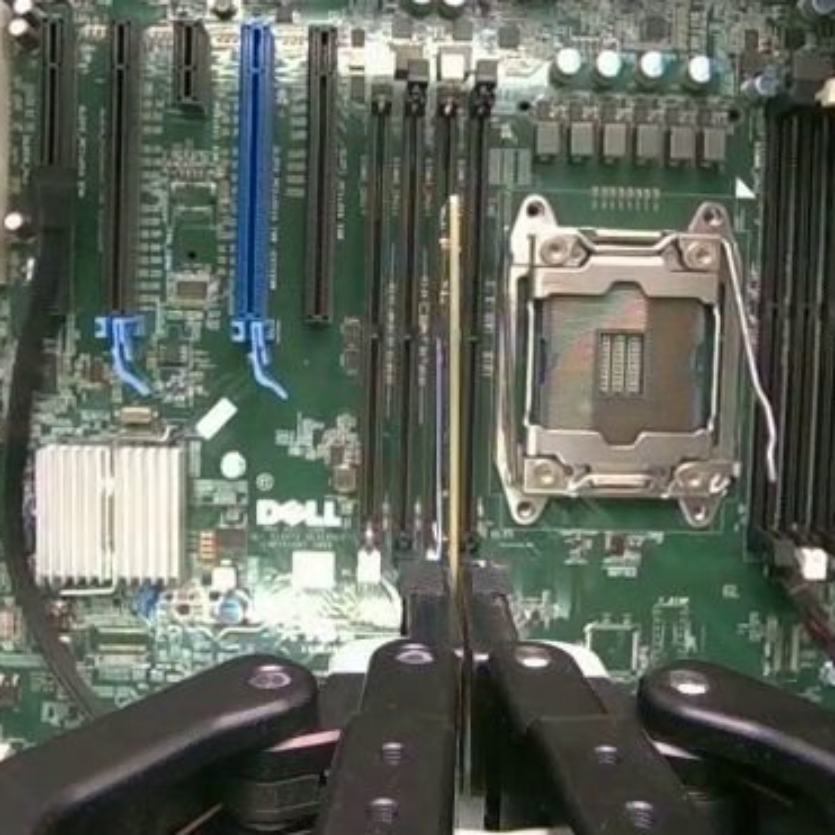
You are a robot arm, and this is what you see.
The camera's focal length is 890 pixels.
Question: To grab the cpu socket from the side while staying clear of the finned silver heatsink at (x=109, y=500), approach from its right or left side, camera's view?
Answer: right

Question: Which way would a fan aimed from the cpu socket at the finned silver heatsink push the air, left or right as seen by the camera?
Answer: left

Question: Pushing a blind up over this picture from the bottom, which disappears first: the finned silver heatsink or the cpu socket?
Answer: the finned silver heatsink

